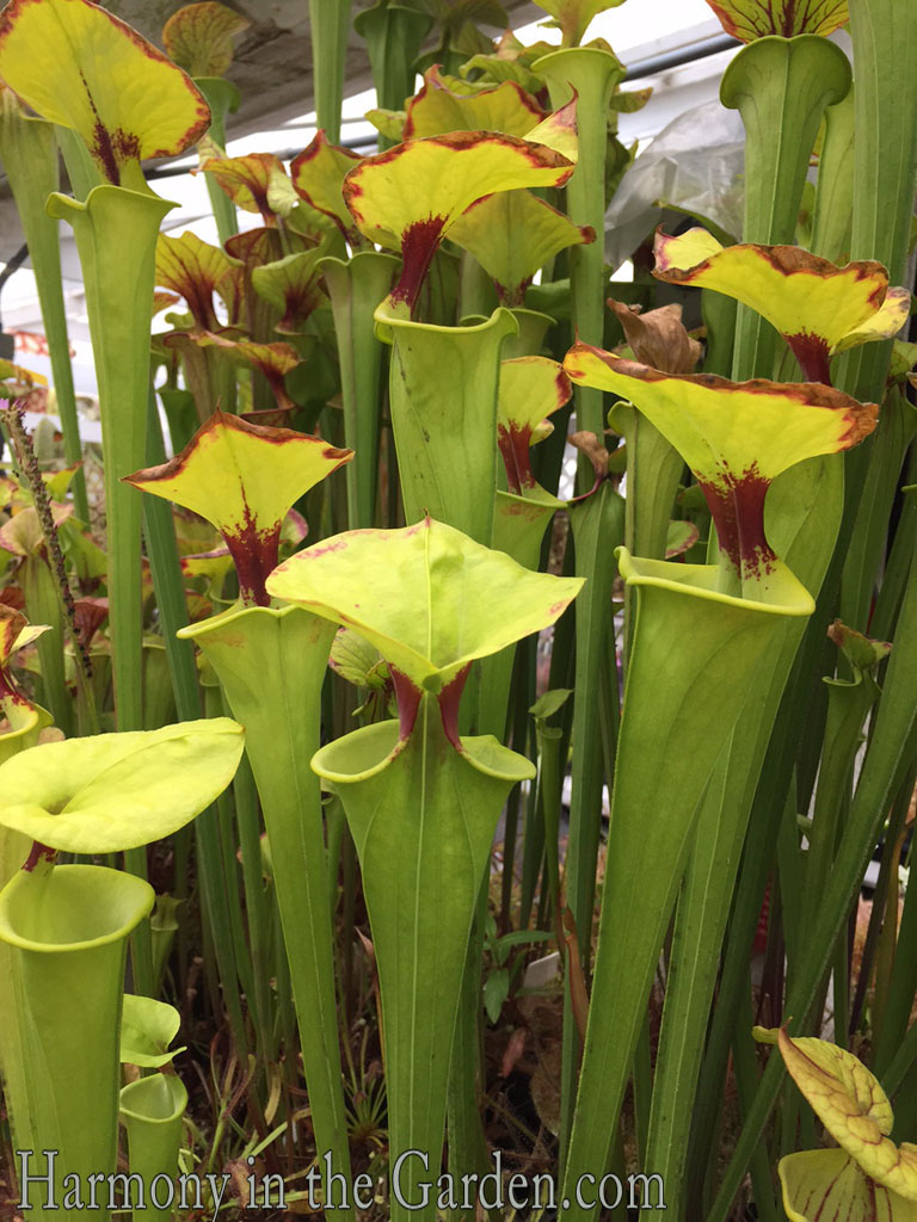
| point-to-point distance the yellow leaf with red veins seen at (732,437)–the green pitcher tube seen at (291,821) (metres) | 0.330 |
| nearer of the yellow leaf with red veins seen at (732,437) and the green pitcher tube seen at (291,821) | yellow leaf with red veins |
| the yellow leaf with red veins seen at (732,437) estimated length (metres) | 0.133 |
